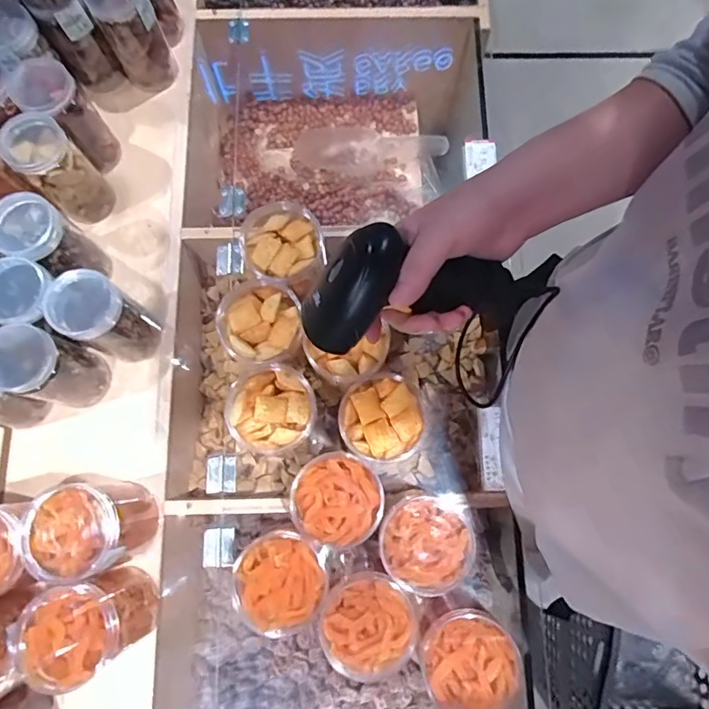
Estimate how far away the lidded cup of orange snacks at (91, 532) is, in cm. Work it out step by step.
Opposite edges: (22, 549), (157, 503)
True size ≈ 14.2 cm
Size in the image = √((157 − 22)² + (549 − 503)²) = 143 px
Focal length ≈ 510 px
Depth = focal length × true size / size in the image = 510 × 14.2 / 143 = 50.6 cm
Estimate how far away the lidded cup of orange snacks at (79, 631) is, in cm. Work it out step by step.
Opposite edges: (21, 677), (150, 576)
True size ≈ 15.7 cm
Size in the image = √((150 − 21)² + (677 − 576)²) = 164 px
Depth = focal length × true size / size in the image = 510 × 15.7 / 164 = 48.8 cm
